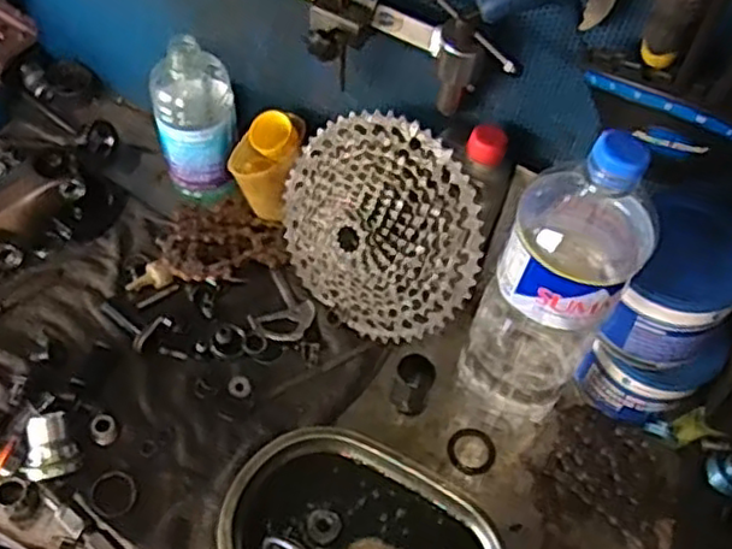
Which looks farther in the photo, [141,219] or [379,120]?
[141,219]

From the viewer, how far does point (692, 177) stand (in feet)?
1.91

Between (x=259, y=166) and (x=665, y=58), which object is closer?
(x=665, y=58)

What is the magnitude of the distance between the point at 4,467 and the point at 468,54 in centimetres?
46.5

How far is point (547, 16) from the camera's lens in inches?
19.17

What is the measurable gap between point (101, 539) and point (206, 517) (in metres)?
0.08

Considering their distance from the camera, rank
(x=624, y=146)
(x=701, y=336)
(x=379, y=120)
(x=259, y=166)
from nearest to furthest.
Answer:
(x=624, y=146) < (x=701, y=336) < (x=379, y=120) < (x=259, y=166)

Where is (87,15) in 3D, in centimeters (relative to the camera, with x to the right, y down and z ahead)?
(-28.7, -26.8, 79.3)

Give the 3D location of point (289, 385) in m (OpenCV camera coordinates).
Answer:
(-0.067, 0.097, 0.671)

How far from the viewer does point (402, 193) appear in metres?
0.63

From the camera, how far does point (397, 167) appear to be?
63.2 cm

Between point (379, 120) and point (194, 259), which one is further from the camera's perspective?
point (194, 259)

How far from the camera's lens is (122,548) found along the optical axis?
1.873 feet

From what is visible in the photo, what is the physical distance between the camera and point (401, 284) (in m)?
0.65

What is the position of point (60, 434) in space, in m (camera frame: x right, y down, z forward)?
(-0.234, 0.122, 0.589)

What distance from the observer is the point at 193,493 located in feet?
1.98

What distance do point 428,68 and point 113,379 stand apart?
1.198 feet

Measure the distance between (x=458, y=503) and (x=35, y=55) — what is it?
0.65 meters

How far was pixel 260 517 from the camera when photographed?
0.59 meters

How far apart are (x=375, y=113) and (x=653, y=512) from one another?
400 millimetres

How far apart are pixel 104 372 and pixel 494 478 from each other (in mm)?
340

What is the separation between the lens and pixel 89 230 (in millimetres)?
745

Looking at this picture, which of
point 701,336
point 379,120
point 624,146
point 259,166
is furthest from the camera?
point 259,166
